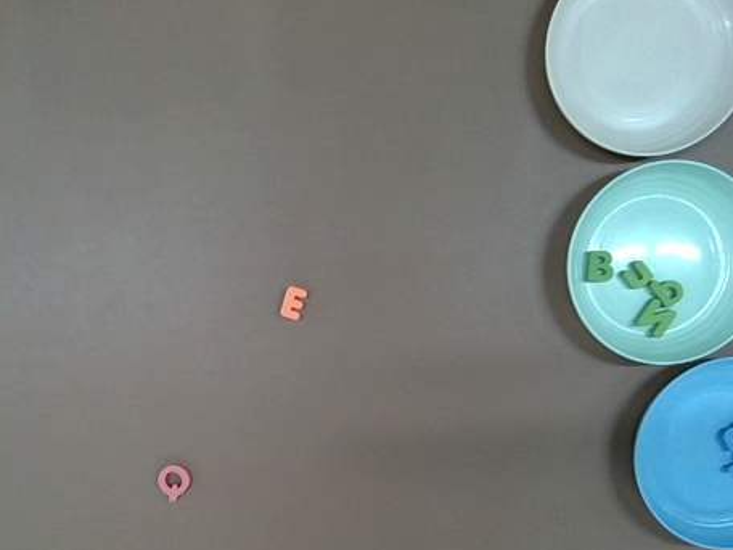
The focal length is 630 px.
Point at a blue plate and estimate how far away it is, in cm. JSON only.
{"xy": [711, 431], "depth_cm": 63.4}
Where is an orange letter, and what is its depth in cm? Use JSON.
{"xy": [293, 303], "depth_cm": 63.1}
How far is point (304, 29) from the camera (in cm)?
61.3
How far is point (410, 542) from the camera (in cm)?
65.8
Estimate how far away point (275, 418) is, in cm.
64.9
